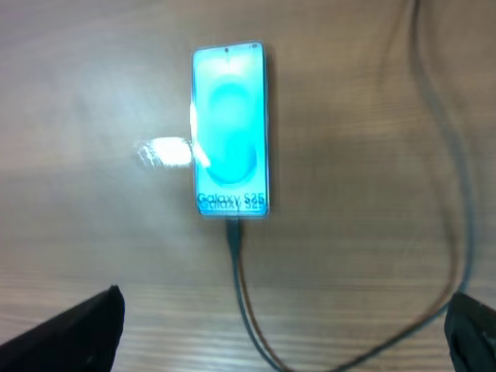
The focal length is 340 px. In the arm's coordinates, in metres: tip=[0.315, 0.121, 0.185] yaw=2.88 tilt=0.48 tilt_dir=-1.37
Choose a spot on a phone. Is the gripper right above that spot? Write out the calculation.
Phone: pixel (229, 89)
Spot straight below the gripper: (338, 224)
Error right in the picture ≈ -0.099 m
Error up in the picture ≈ 0.121 m
Picture right, in the arm's axes = (cos(yaw), sin(yaw)) = (cos(2.88), sin(2.88)) = (-0.966, 0.259)
Picture up, in the arm's axes = (-sin(yaw), cos(yaw)) = (-0.259, -0.966)
Move = error right × picture right + error up × picture up = -0.099 × (-0.966, 0.259) + 0.121 × (-0.259, -0.966) = (0.064, -0.143) m
Goal = tip + move = (0.315, 0.121) + (0.064, -0.143) = (0.379, -0.022) m
Distance to move = √(0.064² + (-0.143)²) = 0.157 m
Lined up (within 0.02 m)? 0.157 ≥ 0.02, so no
